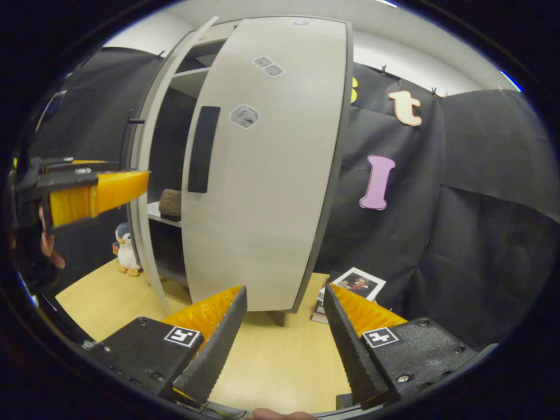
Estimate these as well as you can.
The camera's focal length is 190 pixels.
Input: The spot at (414, 123) vs the spot at (272, 266): how much deeper into the scene is the first (meters)? A rough figure will do. Leave out the unit.
Output: 0.41
Input: The spot at (425, 161) vs the spot at (260, 283): how much deeper into the scene is the first (meters)? A rough figure will do. Leave out the unit.
Output: 0.44
Input: The spot at (279, 260) vs the spot at (320, 165): how much deeper into the scene is the first (meters)? A rough figure will do. Leave out the unit.
Output: 0.05
